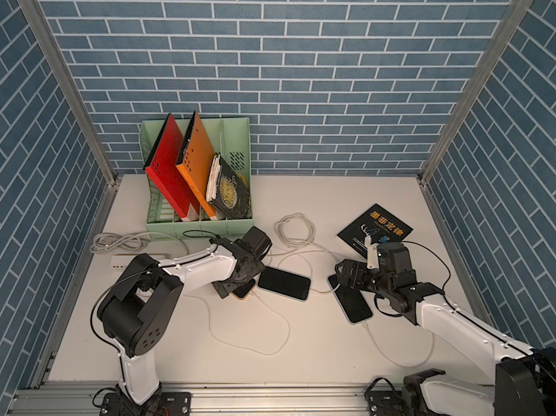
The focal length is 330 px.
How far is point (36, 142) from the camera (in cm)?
84.8
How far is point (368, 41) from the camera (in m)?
0.89
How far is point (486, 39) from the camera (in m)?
0.89
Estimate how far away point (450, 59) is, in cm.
93.6
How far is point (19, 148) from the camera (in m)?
0.78
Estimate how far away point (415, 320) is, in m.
0.62
